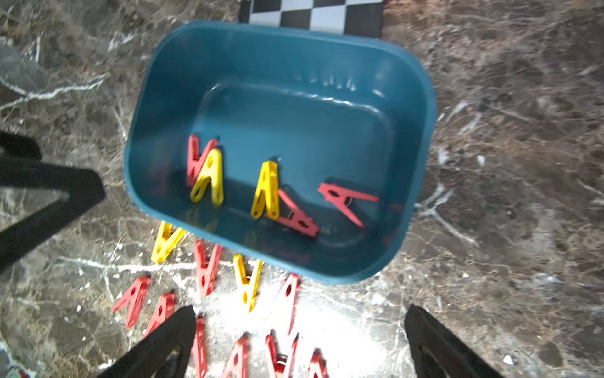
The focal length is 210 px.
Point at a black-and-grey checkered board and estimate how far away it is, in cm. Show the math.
Position in the image: (353, 17)
Edges: (239, 19), (381, 19)
Size in pixels = 381 - 239 = 142 px
Real size ~ 14.0 cm
Distance from the camera = focal length * real size / size in pixels = 210 * 14.0 / 142 = 20.7 cm
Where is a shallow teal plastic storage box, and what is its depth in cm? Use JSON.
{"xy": [324, 104], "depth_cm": 22.1}
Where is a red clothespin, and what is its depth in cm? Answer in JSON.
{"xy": [135, 294], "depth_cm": 24.7}
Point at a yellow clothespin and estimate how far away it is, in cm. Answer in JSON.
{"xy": [166, 242], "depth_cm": 24.2}
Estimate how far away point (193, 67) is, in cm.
21.8
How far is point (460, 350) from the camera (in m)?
0.068
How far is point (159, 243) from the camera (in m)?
0.244
